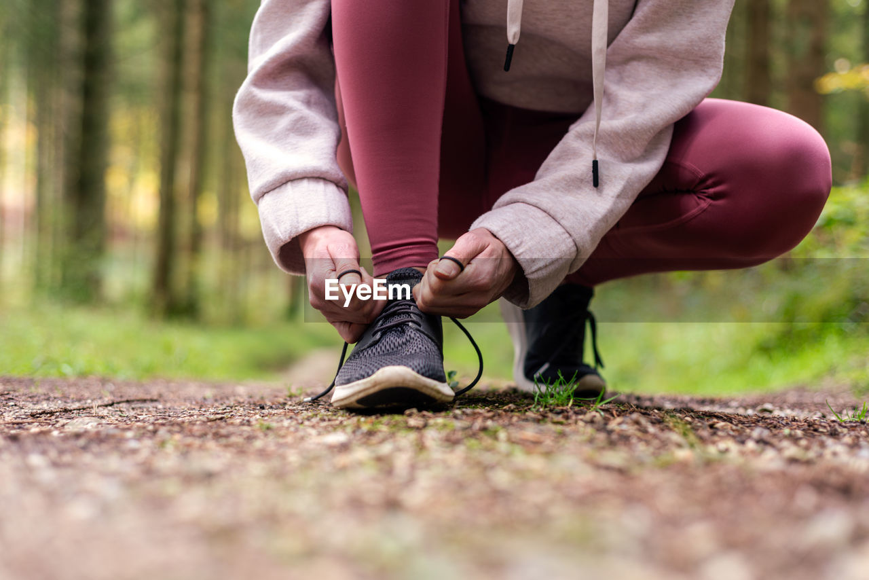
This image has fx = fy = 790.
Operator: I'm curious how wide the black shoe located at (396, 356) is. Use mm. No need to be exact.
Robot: 86
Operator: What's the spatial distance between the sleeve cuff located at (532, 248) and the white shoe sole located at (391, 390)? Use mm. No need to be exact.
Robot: 168
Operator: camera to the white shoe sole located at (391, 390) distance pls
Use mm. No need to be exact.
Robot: 612
